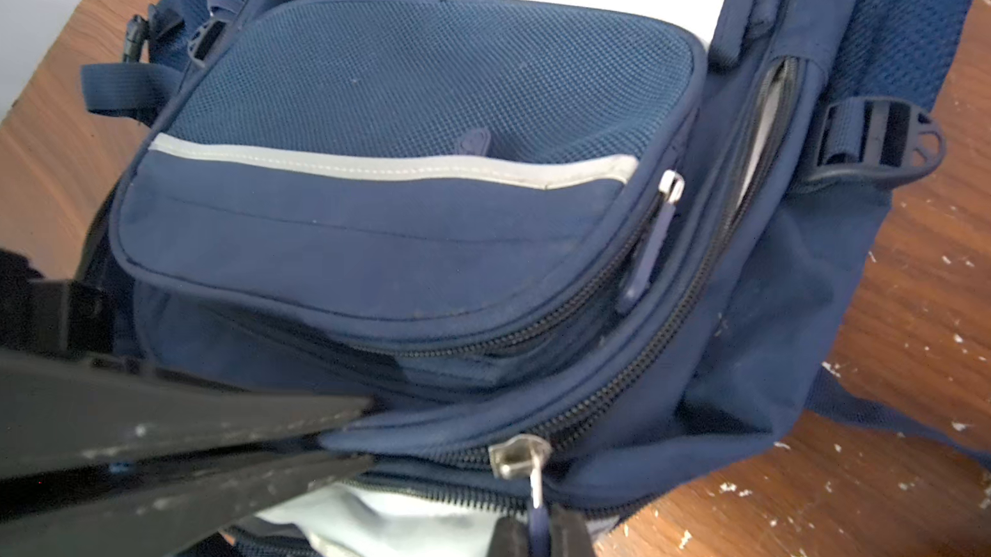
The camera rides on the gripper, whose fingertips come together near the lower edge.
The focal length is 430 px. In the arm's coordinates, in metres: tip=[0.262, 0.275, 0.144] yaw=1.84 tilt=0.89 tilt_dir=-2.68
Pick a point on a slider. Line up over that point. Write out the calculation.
Slider: at (518, 455)
Spot straight below the gripper: (512, 535)
Error right in the picture ≈ 0.001 m
Error up in the picture ≈ 0.015 m
Picture right, in the arm's axes = (cos(yaw), sin(yaw)) = (cos(1.84), sin(1.84)) = (-0.266, 0.964)
Picture up, in the arm's axes = (-sin(yaw), cos(yaw)) = (-0.964, -0.266)
Move = error right × picture right + error up × picture up = 0.001 × (-0.266, 0.964) + 0.015 × (-0.964, -0.266) = (-0.015, -0.003) m
New position = tip + move = (0.262, 0.275) + (-0.015, -0.003) = (0.247, 0.272) m
Distance to move = √((-0.015)² + (-0.003)²) = 0.015 m
Lined up before the move (within 0.02 m)? 0.015 < 0.02, so yes
